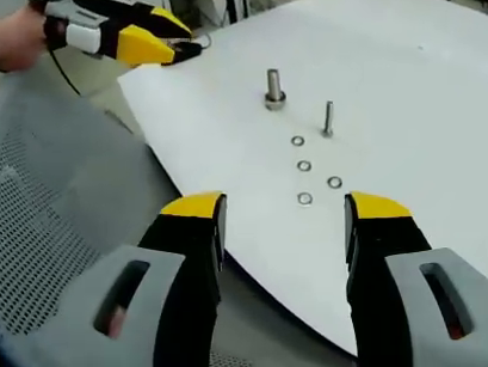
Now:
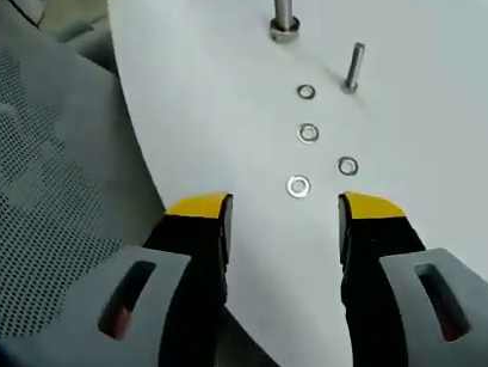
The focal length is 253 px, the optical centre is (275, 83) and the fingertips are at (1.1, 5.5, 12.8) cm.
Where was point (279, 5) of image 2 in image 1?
[271, 83]
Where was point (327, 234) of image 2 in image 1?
[330, 236]
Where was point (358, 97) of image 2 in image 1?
[337, 139]
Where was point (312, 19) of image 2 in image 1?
[294, 90]
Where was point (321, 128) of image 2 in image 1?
[312, 162]
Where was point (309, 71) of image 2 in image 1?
[298, 126]
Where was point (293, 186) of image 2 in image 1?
[299, 200]
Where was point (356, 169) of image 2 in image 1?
[340, 183]
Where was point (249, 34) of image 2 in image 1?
[248, 106]
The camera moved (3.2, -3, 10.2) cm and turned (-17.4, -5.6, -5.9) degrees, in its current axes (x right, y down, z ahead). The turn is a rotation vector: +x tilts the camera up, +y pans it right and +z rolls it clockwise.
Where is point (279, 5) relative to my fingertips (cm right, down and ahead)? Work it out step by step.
Same point in image 1: (271, 83)
Lens distortion: small
Without the rotation = (271, 83) rotated by (17.4, 5.6, 5.9) degrees = (300, 5)
Disparity in x = 300 - 279 = 21 px
Pixels from centre = 300 - 275 = 25 px
Depth = (focal length × move right - pixels from centre × move ahead) / disparity = (253 × 3.2 - 25 × 10.2) / 21 = (809.6 - 255) / 21 = 554.6 / 21 = 26.4 cm
Right of the camera ≈ 0.4 cm
Down from the camera ≈ -8.5 cm
From the fingertips = (right, down, depth) - fingertips = (0.4, -8.5, 26.4) - (1.1, 5.5, 12.8) = (-0.7, -14.0, 13.6) cm
Between the fingers? no
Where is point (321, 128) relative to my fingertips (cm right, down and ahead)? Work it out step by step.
Same point in image 1: (312, 162)
Lens distortion: too large to triangulate
Depth ≈ 22.0 cm
Right of the camera = (x - centre x) × depth / focal length = (321 - 275) × 22.0 / 253 = 4.0 cm
Down from the camera = (y - centre y) × depth / focal length = (128 - 83) × 22.0 / 253 = 3.9 cm
From the fingertips = (right, down, depth) - fingertips = (4.0, 3.9, 22.0) - (1.1, 5.5, 12.8) = (2.9, -1.6, 9.2) cm
Between the fingers? no
